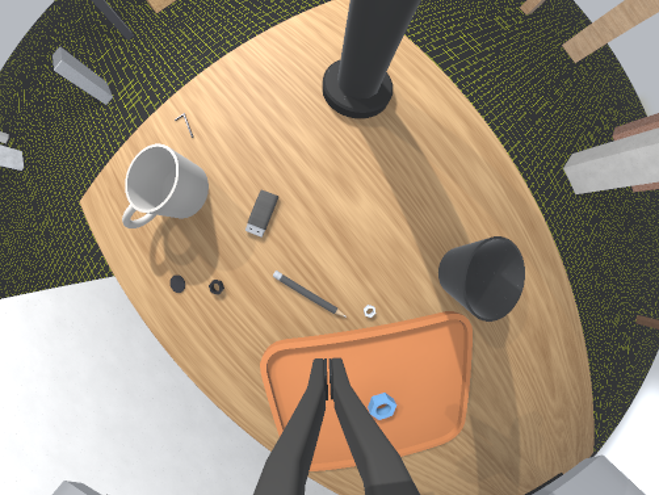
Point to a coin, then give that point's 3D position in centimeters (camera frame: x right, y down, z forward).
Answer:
(177, 284), at (-19.1, 4.6, 28.5)

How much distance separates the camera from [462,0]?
3.101 ft

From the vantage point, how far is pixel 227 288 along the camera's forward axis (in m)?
0.291

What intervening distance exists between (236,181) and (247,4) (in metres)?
1.376

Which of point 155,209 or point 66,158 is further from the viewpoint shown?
point 66,158

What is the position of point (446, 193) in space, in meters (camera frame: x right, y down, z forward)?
(0.151, -0.069, 0.303)

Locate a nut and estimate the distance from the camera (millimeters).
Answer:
(212, 286), 283 millimeters

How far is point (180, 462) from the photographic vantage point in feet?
1.164

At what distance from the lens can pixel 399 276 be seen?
302mm

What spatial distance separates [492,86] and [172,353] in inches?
62.87

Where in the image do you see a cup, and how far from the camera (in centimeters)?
(485, 276), 28.9 centimeters

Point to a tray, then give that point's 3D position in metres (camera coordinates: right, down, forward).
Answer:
[376,366], at (0.059, 0.152, 0.301)

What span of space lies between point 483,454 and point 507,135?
128.8cm

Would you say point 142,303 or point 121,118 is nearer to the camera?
point 142,303

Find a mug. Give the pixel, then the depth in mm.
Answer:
(158,183), 266 mm

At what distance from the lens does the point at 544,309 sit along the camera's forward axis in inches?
12.59

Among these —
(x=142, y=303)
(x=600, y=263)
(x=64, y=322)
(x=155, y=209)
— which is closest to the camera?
(x=155, y=209)

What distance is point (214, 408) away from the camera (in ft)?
1.954

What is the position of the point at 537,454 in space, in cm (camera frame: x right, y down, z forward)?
(52.0, 51.9, 34.0)

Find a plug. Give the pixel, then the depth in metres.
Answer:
[261,213], 0.281 metres

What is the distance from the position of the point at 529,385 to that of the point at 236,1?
6.163ft

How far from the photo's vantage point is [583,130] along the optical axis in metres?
1.017

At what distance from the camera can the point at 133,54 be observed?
849 millimetres
